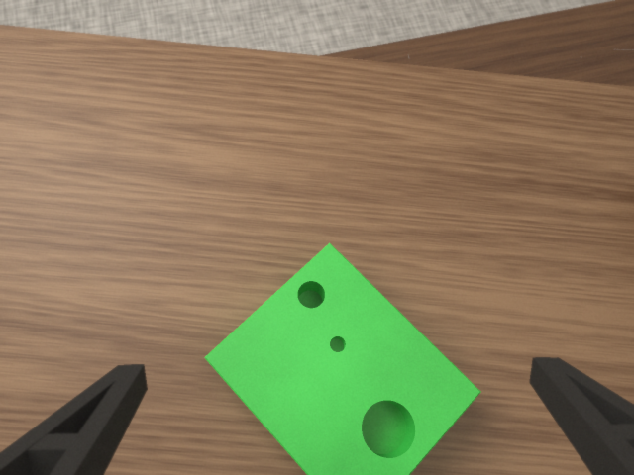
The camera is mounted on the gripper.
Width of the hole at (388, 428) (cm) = 2
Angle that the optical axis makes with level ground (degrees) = 71
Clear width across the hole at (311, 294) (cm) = 1
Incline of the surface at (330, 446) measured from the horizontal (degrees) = 0
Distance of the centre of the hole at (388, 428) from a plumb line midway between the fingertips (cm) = 3
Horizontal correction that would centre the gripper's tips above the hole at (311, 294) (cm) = 4
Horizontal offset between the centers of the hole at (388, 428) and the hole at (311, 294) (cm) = 6
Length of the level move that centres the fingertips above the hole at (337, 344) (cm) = 2
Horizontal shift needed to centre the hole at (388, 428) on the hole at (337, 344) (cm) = 4
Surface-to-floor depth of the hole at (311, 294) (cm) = 2
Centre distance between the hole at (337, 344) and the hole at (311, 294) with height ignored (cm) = 2
